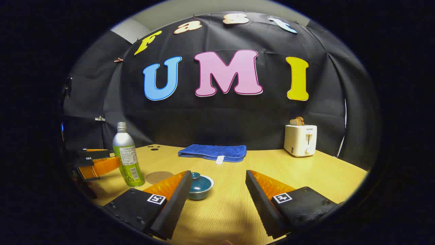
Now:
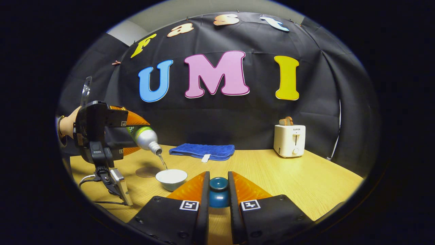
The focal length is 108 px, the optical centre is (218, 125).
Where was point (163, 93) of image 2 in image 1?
[171, 91]
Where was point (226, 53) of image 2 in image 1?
[238, 52]
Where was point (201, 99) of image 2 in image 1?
[212, 98]
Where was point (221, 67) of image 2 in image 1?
[234, 65]
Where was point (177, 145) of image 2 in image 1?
[185, 146]
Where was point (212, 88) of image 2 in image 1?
[225, 86]
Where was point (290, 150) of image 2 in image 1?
[303, 149]
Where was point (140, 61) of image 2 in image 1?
[145, 57]
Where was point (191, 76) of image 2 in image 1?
[202, 73]
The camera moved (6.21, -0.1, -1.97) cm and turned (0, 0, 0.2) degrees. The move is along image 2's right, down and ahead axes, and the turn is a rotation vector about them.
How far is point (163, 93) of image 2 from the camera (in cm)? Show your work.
Match in image 1: (171, 91)
Lens distortion: too large to triangulate
Depth: about 59.2 cm
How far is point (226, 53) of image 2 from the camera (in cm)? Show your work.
Match in image 1: (238, 52)
Lens distortion: too large to triangulate
Depth: about 47.5 cm
